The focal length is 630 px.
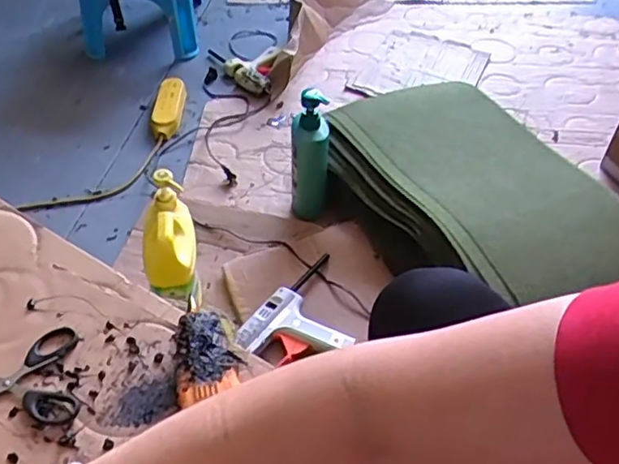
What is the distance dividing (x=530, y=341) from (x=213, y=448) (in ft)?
0.575

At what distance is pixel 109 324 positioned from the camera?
1.989 feet

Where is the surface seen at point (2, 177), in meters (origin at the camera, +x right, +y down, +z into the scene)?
(-0.627, -0.112, 1.254)

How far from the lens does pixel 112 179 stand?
4.087ft

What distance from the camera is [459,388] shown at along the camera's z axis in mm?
299

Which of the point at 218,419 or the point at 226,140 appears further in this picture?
the point at 226,140

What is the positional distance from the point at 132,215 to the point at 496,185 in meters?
0.640

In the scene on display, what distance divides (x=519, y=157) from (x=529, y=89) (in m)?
0.505

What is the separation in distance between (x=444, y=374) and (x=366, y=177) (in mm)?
829

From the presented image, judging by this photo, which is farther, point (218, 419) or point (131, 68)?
point (131, 68)

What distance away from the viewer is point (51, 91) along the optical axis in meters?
1.460

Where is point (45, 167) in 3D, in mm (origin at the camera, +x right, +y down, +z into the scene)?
(-538, -132, 1255)

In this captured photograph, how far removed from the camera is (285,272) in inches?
42.39

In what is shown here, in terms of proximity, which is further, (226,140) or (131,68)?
(131,68)

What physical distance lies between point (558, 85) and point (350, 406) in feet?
4.634

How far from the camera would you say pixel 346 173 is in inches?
44.46

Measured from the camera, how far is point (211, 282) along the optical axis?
42.19 inches

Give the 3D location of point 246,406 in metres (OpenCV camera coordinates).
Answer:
(-0.035, 0.096, 0.344)

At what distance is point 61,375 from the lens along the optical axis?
567mm

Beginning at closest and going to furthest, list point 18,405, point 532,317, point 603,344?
point 603,344 < point 532,317 < point 18,405

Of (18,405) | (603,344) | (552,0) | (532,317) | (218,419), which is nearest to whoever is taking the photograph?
(603,344)

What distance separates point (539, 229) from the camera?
3.253ft

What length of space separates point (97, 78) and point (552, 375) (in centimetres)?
143.1
